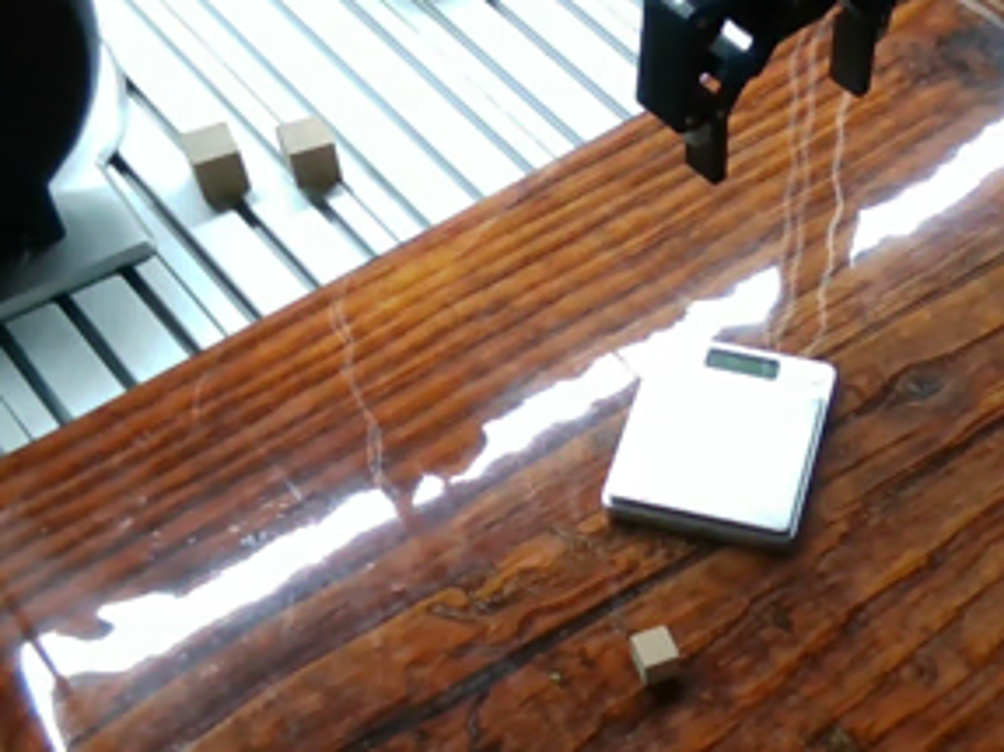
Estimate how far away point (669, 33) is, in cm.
64.4
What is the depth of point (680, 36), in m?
0.640
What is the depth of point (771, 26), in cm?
66.4
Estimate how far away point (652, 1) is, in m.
0.643
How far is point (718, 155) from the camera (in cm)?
70.7
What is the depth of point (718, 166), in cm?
71.2
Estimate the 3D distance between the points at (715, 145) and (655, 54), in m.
0.058
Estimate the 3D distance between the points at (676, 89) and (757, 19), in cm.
4.6
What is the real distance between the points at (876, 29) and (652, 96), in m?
0.121
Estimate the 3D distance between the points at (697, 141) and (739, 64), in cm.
4.3
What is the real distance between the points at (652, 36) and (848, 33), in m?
0.124
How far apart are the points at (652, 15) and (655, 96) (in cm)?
3.7
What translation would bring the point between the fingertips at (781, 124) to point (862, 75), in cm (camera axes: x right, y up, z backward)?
3.7, 2.4, -0.5
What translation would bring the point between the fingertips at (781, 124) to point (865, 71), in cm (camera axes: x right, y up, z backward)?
3.9, 2.4, -0.2
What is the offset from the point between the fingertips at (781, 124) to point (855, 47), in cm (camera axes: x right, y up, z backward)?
3.4, 3.5, 0.2
